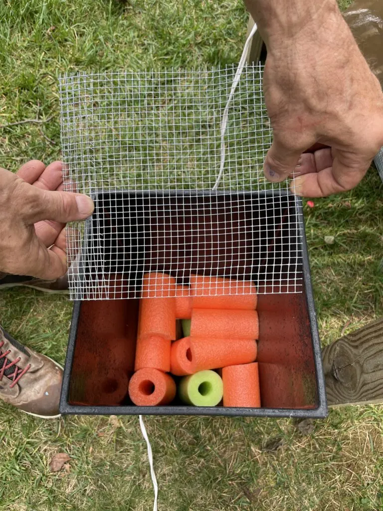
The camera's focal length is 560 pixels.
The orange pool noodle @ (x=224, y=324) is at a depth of 31.0 in.
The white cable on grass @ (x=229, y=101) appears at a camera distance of 30.9 in.
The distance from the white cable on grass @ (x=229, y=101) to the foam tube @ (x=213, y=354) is 13.8 in.
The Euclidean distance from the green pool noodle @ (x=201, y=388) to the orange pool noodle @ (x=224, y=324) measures 3.8 in.
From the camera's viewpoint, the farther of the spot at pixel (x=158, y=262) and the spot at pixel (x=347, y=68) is the spot at pixel (x=158, y=262).
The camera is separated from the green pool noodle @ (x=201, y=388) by 30.9 in.
